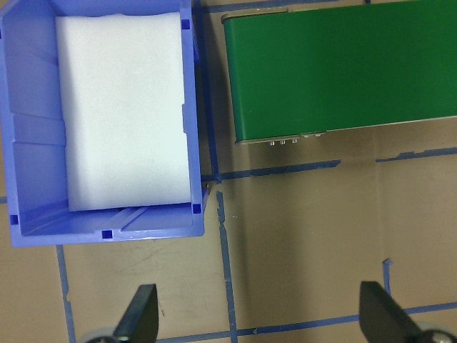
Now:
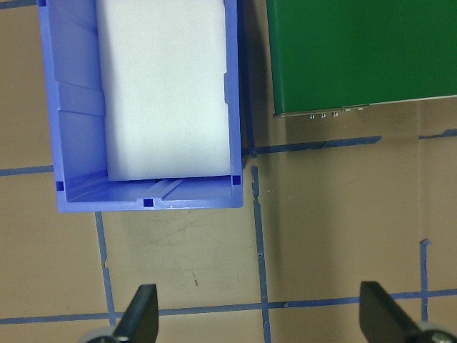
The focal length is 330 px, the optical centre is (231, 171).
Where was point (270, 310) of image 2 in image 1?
[239, 337]
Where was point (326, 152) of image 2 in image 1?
[289, 177]
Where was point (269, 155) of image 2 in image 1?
[234, 180]
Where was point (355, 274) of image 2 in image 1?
[323, 297]
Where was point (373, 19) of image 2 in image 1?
[326, 51]
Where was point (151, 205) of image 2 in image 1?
[110, 236]
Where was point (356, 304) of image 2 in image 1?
[325, 327]
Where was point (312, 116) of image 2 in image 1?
[272, 143]
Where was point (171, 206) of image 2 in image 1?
[131, 237]
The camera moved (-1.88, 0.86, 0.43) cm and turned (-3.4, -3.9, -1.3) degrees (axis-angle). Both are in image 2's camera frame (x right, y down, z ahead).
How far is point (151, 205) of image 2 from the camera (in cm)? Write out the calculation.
Match in image 1: (110, 236)
Lens distortion: small
Corrected for the turn = (110, 236) rotated by (3.4, 3.9, 1.3) degrees = (135, 212)
Parallax in x = 135 - 151 = -16 px
Pixels from centre = 135 - 231 = -96 px
Depth = (focal length · move right - pixels from centre · move ahead) / parallax = (330 · (-1.88) - (-96) · 0.43) / (-16) = (-620.4 - (-41.28)) / (-16) = -579.12 / (-16) = 36.2 cm
